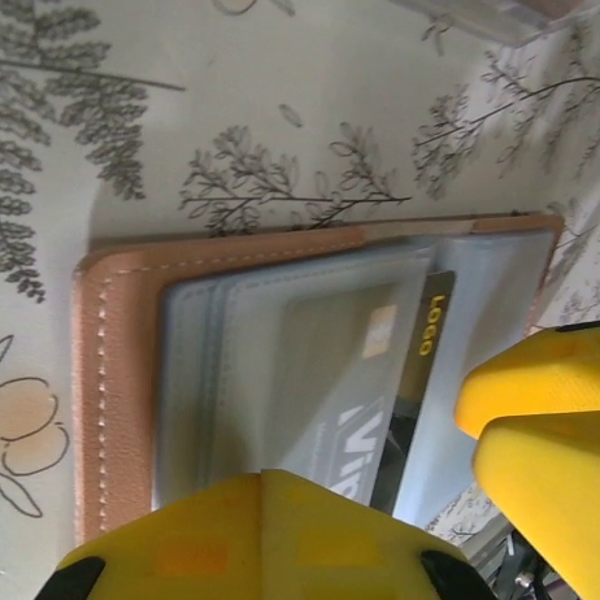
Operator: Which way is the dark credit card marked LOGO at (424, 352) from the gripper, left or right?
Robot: Right
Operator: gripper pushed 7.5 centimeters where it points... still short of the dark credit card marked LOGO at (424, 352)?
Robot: No
